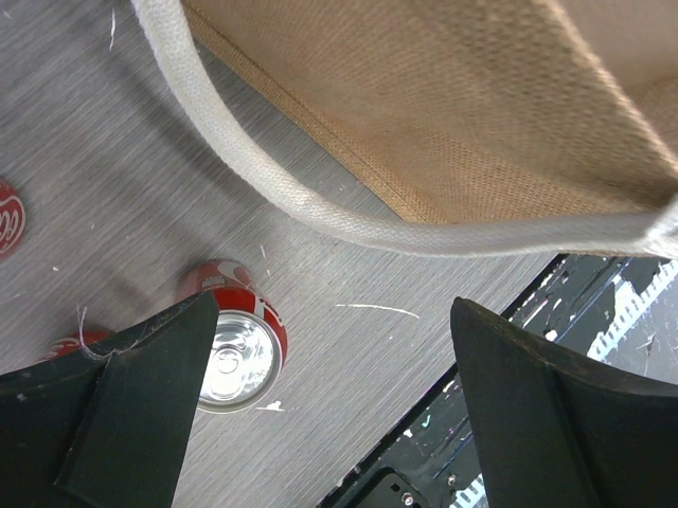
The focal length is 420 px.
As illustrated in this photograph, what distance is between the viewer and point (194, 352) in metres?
0.127

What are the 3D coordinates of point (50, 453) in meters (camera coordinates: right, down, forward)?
(-0.045, 0.031, 0.064)

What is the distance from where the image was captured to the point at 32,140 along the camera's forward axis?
0.847ft

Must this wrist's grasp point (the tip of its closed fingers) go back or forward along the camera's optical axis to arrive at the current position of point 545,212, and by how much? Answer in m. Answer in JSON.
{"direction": "forward", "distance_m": 0.056}

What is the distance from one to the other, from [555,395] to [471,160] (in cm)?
15.4

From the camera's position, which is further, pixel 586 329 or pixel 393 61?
pixel 586 329

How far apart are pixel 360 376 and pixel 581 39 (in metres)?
0.316

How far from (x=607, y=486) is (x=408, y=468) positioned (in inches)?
14.05

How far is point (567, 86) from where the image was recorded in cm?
8.7

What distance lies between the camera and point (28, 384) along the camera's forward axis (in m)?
0.066

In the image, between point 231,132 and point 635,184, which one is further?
point 231,132

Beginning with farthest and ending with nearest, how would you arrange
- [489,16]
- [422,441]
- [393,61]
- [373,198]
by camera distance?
[422,441] > [373,198] > [393,61] > [489,16]

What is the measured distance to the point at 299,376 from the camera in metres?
0.339

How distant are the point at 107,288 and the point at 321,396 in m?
0.185

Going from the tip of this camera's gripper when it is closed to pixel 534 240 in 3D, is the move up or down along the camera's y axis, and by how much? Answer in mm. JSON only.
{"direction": "up", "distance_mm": 22}

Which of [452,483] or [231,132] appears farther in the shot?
[452,483]

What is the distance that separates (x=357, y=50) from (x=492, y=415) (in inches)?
4.61

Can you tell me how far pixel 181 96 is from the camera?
0.463 ft

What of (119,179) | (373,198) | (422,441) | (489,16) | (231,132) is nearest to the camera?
(489,16)

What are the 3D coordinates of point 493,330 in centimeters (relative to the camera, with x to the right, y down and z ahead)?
(4.1, 2.0, 11.0)

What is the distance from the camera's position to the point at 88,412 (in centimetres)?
7.3

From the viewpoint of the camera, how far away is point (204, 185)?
0.294 m

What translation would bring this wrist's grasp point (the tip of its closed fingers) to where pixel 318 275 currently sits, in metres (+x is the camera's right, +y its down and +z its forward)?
(-0.014, -0.001, 0.182)

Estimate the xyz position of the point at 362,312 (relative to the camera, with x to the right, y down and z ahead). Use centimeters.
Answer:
(2.0, 4.8, 34.9)

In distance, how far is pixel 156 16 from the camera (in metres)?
0.120

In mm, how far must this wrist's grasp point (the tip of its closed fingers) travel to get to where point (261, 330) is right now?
71

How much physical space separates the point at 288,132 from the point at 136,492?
10.19 inches
